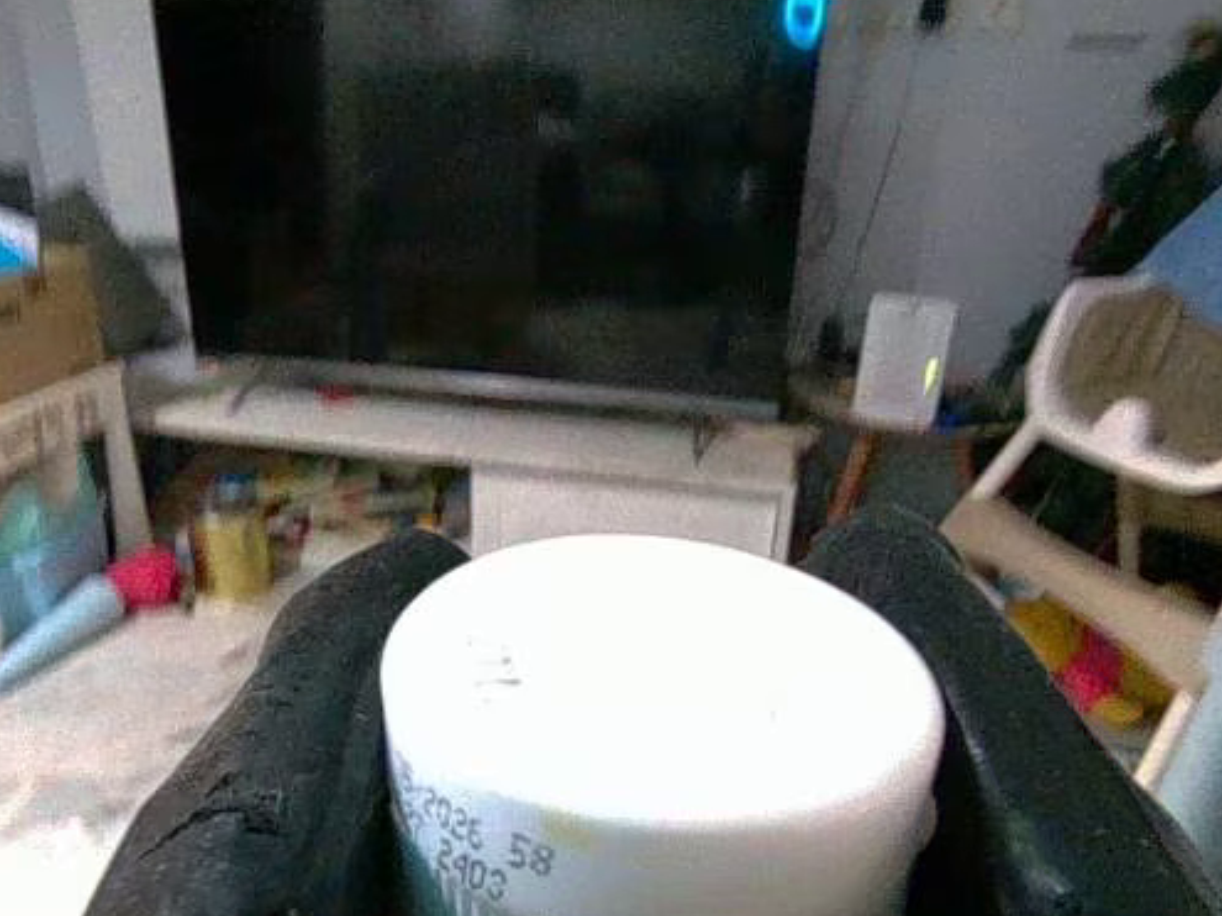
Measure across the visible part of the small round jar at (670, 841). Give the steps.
Real size: about 3.2 cm
Opposite edges: (399, 839), (925, 844)
Apparent size = sqrt((925 - 399)^2 + (844 - 839)^2) = 526 px
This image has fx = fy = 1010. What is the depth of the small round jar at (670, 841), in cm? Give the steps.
Distance = focal length * real size / apparent size = 1010 * 3.2 / 526 = 6.1 cm
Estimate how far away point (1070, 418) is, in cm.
116.9
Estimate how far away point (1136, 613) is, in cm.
105.0
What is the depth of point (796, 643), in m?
0.067
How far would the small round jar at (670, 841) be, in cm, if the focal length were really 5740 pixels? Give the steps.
Distance = focal length * real size / apparent size = 5740 * 3.2 / 526 = 34.9 cm
